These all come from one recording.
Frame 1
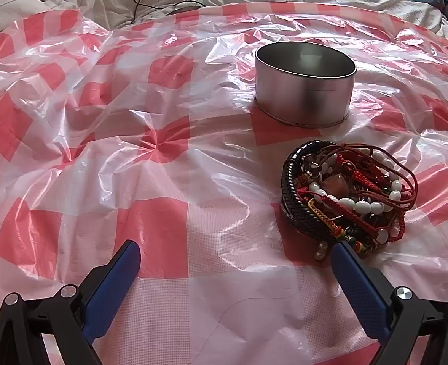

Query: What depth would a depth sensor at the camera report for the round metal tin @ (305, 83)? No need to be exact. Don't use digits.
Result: Sixteen centimetres
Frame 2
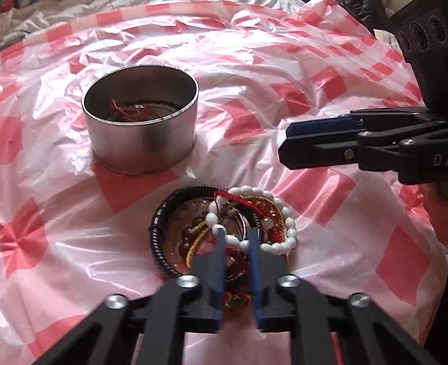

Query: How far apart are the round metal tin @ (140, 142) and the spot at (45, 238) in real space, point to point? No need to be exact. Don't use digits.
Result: Ten centimetres
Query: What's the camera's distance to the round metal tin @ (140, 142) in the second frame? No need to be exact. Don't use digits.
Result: Fifteen centimetres
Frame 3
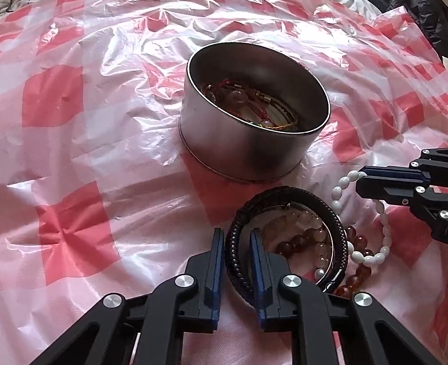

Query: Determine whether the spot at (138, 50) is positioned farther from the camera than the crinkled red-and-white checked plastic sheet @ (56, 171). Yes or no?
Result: Yes
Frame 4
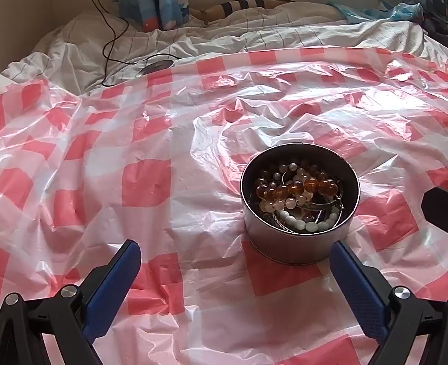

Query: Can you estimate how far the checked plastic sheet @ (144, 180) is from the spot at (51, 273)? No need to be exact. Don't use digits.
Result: Fifteen centimetres
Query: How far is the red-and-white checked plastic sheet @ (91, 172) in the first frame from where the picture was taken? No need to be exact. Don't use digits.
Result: Eighteen centimetres
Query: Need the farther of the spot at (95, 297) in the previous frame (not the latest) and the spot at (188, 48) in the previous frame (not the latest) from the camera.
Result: The spot at (188, 48) in the previous frame (not the latest)
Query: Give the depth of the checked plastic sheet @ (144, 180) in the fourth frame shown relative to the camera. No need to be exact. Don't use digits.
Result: Twenty-four centimetres
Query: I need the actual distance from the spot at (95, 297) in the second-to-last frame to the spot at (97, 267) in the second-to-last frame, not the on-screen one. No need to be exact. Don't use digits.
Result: Two centimetres
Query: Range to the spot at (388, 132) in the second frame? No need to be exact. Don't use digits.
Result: Ten centimetres
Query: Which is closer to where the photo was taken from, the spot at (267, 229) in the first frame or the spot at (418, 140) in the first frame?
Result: The spot at (267, 229) in the first frame
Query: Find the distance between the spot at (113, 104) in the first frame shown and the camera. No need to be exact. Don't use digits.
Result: Twenty-three centimetres
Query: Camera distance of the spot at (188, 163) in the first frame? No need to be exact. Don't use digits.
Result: Eighteen centimetres
